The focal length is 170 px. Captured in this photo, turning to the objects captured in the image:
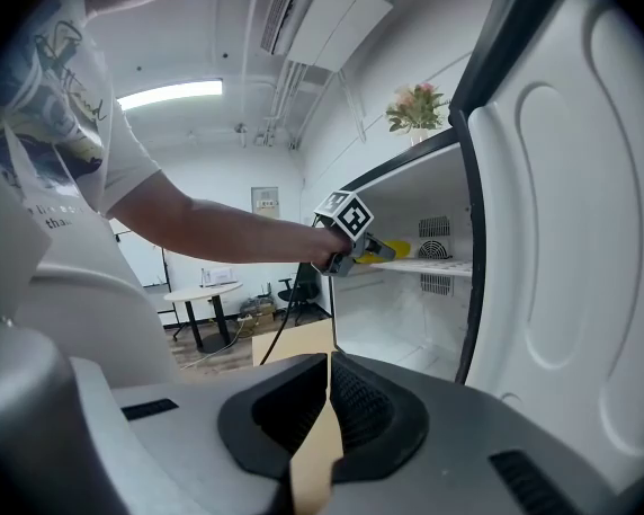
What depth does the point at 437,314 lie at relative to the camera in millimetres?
377

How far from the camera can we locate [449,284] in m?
0.349

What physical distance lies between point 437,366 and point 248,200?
3106 millimetres

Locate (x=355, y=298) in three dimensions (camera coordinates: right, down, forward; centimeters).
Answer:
(10.0, 12.2, 49.7)

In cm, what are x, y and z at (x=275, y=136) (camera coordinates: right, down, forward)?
(-83.9, -214.7, 266.7)

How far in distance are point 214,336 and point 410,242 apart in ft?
8.606

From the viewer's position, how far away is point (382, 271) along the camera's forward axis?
0.533m

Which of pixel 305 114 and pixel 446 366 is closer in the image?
pixel 446 366

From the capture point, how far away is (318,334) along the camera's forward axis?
65.8 cm

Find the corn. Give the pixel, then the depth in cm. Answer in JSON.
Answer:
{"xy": [396, 250], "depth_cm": 39.1}

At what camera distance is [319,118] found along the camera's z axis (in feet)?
6.835

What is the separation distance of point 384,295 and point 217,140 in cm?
348.9

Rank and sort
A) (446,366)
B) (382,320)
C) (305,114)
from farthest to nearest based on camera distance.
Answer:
(305,114)
(382,320)
(446,366)

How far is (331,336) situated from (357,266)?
32.3cm

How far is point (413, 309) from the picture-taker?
0.448m

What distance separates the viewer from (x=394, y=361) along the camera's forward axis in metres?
0.361

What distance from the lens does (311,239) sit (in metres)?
0.305

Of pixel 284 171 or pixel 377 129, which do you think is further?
pixel 284 171
